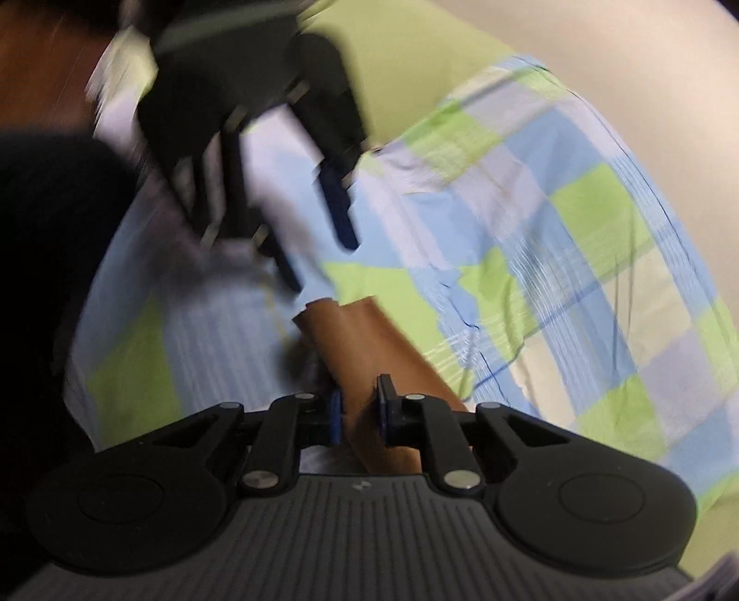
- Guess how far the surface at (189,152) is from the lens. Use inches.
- Approximately 5.4 inches.
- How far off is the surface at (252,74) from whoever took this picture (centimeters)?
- 13.8 centimeters or so.
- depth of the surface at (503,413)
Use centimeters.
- Estimated at 8.6 centimeters.
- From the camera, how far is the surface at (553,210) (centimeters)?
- Roughly 52.2 centimeters from the viewpoint.
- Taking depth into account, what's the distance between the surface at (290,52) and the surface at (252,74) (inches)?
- Best guess: 1.0 inches.
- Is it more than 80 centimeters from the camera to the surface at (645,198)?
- No.
